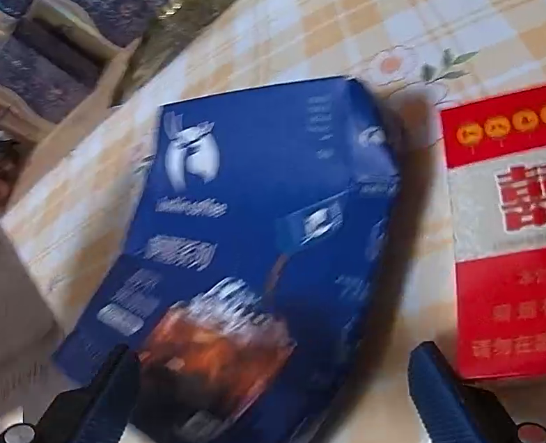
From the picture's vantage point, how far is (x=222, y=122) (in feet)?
0.610

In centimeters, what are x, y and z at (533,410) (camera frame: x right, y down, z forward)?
(7.5, 5.4, 9.8)

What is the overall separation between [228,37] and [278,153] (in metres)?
0.194

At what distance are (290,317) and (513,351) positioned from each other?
74mm

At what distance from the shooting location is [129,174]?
306 mm

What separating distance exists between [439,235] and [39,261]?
1.132 feet

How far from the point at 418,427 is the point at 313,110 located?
0.118m

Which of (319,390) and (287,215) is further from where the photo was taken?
(287,215)

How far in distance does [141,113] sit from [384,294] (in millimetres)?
281

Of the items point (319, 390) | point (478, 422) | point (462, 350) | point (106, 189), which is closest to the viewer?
point (478, 422)

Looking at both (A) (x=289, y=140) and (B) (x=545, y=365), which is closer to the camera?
(B) (x=545, y=365)

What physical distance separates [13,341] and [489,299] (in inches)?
8.69

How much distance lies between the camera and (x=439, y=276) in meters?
0.136

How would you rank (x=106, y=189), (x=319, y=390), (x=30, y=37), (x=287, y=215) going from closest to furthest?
(x=319, y=390) < (x=287, y=215) < (x=106, y=189) < (x=30, y=37)

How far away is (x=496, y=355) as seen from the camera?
3.73 inches

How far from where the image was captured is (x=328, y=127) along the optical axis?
0.510 feet

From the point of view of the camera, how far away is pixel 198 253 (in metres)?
0.181

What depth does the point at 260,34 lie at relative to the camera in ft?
0.945

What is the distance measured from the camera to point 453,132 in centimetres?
13.2

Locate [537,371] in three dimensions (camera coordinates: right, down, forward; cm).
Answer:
(6.5, 3.6, 8.7)

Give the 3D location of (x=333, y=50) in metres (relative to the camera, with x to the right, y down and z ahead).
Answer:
(0.034, -0.098, 0.229)

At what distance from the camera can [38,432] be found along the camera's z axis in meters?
0.070

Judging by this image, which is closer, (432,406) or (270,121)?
(432,406)
